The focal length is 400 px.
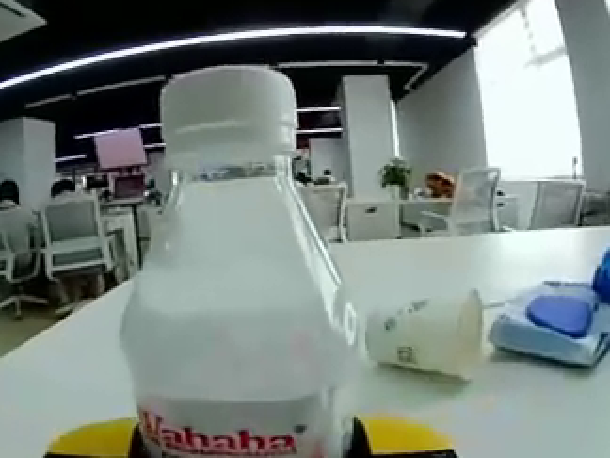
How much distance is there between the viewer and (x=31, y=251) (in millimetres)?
2981

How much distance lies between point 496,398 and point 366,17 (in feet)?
16.595

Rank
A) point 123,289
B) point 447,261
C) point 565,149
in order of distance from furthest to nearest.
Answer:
1. point 565,149
2. point 447,261
3. point 123,289

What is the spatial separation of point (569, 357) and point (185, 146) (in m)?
0.337

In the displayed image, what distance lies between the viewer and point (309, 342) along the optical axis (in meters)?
0.079

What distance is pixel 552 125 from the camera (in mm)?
3419

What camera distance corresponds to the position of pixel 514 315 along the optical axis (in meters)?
0.351

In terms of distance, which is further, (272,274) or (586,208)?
(586,208)

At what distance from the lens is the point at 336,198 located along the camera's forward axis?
2957 mm

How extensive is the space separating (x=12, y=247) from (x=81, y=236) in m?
0.791

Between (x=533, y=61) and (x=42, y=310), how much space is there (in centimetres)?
565.9

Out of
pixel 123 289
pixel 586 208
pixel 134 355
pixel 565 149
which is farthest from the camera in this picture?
pixel 565 149

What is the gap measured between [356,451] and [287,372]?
0.037 metres

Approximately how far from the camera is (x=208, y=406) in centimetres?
7.4

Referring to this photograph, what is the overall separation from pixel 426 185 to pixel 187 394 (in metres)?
4.000

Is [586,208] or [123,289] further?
[586,208]

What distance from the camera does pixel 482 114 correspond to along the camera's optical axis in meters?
4.798

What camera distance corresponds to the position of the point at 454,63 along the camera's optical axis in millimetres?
5330

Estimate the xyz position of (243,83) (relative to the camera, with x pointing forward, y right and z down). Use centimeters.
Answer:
(8.3, -1.3, -3.2)

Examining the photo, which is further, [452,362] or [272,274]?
[452,362]

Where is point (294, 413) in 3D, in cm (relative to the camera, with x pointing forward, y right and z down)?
(7.5, -0.1, 3.8)

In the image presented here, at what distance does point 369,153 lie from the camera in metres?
5.816

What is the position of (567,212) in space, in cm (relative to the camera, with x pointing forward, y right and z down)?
(230.0, 183.3, -12.3)
